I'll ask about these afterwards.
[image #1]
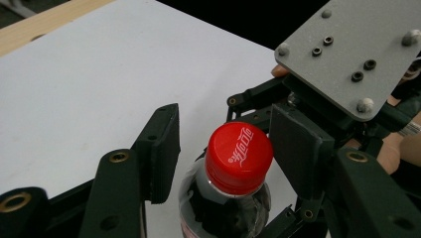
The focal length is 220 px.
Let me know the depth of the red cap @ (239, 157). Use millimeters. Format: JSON {"answer_mm": 104}
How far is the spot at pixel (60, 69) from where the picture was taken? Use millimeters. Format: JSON {"answer_mm": 336}
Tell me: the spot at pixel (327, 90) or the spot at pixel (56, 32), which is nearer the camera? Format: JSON {"answer": "spot at pixel (327, 90)"}
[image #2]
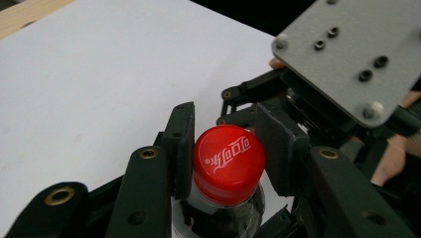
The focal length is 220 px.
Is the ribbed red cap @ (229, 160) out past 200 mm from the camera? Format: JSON {"answer": false}
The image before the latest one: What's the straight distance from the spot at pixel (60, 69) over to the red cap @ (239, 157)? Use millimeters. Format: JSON {"answer_mm": 354}
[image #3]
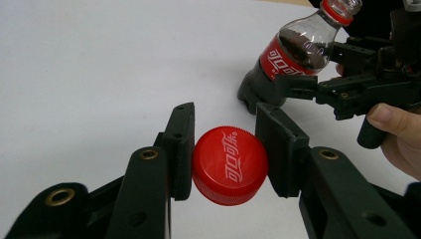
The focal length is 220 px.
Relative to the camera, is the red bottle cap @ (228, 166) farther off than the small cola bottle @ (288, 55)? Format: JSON {"answer": false}
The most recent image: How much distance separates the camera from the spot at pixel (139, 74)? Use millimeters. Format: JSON {"answer_mm": 249}
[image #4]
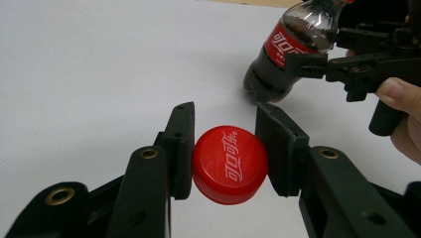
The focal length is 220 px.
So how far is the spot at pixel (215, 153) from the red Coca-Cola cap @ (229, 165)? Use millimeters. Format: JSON {"answer_mm": 8}
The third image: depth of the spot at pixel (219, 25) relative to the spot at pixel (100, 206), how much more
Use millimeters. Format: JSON {"answer_mm": 282}
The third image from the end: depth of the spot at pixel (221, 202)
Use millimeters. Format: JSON {"answer_mm": 90}
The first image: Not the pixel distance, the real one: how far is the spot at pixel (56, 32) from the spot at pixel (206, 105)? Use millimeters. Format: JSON {"answer_mm": 303}
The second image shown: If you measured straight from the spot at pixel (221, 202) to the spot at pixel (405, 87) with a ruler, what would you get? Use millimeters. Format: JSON {"answer_mm": 87}
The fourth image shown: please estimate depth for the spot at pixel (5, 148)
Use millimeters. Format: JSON {"answer_mm": 176}
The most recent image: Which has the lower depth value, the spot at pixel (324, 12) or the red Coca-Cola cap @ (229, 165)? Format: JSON {"answer": "red Coca-Cola cap @ (229, 165)"}
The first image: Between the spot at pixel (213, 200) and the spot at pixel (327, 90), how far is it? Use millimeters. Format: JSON {"answer_mm": 84}
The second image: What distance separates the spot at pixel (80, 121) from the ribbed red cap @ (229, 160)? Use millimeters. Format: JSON {"answer_mm": 261}
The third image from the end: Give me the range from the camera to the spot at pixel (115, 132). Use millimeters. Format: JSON {"answer_mm": 281}
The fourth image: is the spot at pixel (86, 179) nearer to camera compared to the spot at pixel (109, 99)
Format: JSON {"answer": true}
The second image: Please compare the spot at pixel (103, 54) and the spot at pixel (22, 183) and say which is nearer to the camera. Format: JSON {"answer": "spot at pixel (22, 183)"}
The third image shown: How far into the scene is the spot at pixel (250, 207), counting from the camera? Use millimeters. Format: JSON {"answer_mm": 227}
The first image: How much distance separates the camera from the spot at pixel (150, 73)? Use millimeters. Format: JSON {"answer_mm": 372}
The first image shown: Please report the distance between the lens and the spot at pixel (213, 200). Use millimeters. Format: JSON {"answer_mm": 123}
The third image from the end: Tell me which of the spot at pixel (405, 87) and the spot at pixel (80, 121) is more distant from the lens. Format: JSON {"answer": "spot at pixel (80, 121)"}
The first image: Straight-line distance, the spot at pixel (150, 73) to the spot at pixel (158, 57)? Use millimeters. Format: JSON {"answer_mm": 47}
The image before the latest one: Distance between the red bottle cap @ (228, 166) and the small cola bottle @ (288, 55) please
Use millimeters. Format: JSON {"answer_mm": 179}
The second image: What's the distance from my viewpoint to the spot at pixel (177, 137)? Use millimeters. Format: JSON {"answer_mm": 79}
